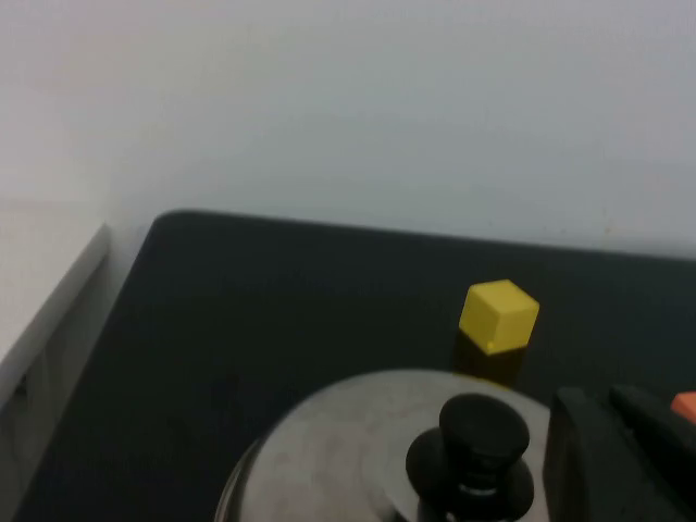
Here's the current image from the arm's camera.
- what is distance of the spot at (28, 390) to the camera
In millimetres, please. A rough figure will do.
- 615 millimetres.
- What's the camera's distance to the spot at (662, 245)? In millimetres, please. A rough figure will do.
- 719 millimetres.
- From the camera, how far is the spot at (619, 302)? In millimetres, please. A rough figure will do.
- 605 millimetres.
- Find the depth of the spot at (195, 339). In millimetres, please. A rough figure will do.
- 465 millimetres.
